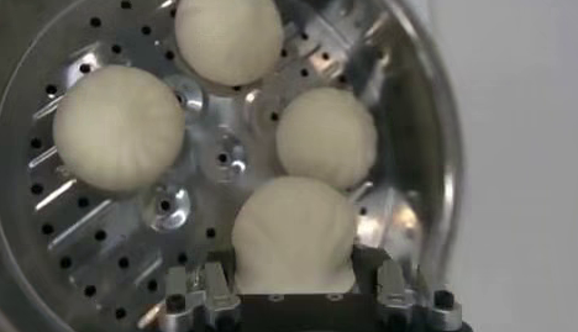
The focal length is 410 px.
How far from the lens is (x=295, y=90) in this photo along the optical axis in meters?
0.317

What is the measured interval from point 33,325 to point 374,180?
0.758ft

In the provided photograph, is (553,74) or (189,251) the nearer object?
(189,251)

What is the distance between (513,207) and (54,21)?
45.3 centimetres

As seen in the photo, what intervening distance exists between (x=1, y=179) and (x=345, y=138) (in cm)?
21.5

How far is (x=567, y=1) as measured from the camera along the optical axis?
0.418 metres

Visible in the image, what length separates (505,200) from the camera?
447 mm

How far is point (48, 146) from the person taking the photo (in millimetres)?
250

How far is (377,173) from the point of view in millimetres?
308

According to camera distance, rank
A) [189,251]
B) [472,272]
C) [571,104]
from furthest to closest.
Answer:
[472,272]
[571,104]
[189,251]

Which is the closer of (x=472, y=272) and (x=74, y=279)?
(x=74, y=279)

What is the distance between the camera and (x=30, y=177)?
0.243 m

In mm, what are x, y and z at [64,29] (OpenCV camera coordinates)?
(-148, -90, 261)

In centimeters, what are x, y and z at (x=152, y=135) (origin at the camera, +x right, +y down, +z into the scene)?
(-8.1, -1.8, 23.7)

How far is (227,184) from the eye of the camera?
28.9 cm

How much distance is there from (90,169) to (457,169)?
22.7 centimetres

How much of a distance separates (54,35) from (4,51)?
0.139 feet

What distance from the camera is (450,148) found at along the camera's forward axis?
26.8cm

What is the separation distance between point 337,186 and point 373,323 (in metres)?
0.144

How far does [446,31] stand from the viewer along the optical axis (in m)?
0.540

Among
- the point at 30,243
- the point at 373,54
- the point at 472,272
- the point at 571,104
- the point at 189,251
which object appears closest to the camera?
the point at 30,243

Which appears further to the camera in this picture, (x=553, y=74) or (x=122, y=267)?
(x=553, y=74)

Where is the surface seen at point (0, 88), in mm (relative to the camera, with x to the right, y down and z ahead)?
(-172, -46, 235)
